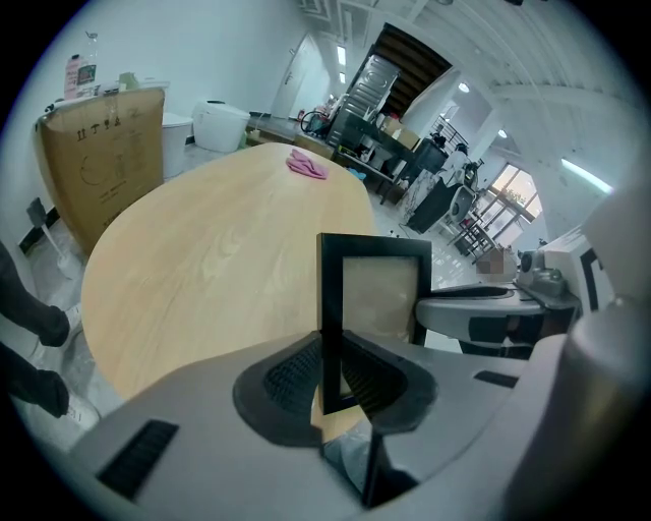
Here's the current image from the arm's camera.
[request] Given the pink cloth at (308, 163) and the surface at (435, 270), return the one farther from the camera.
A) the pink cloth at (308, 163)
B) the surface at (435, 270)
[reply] B) the surface at (435, 270)
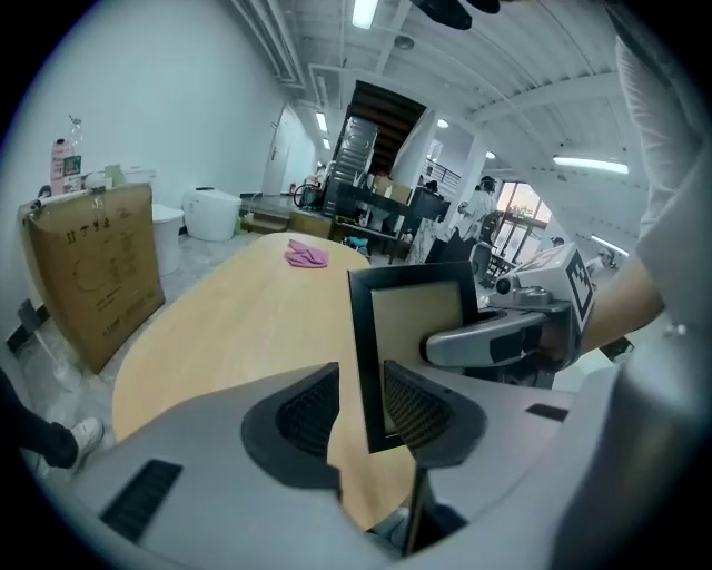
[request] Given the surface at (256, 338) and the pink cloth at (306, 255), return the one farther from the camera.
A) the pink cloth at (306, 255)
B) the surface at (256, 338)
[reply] A) the pink cloth at (306, 255)
